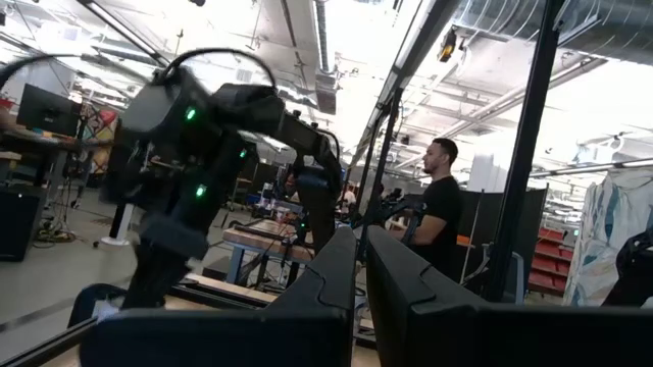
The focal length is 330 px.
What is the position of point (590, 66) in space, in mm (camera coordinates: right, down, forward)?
(2212, -1012, 2763)

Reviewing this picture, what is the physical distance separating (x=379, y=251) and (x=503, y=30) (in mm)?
2643

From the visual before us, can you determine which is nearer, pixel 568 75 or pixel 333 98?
pixel 568 75

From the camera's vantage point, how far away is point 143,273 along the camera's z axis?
30.7 centimetres

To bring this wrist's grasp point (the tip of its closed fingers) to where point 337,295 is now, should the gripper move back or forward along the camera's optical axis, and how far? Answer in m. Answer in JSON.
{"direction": "back", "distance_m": 0.047}

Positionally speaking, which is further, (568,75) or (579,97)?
(579,97)

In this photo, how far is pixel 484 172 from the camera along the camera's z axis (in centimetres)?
449.9

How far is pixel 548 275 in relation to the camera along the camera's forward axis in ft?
13.71

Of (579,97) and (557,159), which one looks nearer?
(579,97)

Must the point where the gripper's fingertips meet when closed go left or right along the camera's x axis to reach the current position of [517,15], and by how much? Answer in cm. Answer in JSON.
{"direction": "right", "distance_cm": 118.6}

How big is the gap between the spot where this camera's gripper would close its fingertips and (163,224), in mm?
262

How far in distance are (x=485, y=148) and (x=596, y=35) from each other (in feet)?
8.57

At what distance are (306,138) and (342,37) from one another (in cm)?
342.7

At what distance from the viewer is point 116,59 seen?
4.57 metres

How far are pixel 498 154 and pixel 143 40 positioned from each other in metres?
4.94

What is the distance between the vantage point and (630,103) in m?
3.23

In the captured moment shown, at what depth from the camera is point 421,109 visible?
4570 millimetres

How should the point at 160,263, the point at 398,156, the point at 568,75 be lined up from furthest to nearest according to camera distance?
the point at 398,156 → the point at 568,75 → the point at 160,263

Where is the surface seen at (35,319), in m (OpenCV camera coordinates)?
(-1.736, 0.789, 1.934)

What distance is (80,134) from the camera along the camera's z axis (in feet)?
11.81

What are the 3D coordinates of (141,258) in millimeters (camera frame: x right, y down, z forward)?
(-176, 68, 308)

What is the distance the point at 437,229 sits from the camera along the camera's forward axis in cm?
173.7

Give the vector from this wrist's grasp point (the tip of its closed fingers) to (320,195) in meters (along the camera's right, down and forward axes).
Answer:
(-0.025, -0.002, 0.507)

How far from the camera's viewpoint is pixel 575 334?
1.39 inches

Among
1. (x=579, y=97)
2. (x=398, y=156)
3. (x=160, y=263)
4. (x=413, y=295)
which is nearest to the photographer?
(x=413, y=295)

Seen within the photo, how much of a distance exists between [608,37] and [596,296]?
1.60m

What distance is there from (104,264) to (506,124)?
4.76 m
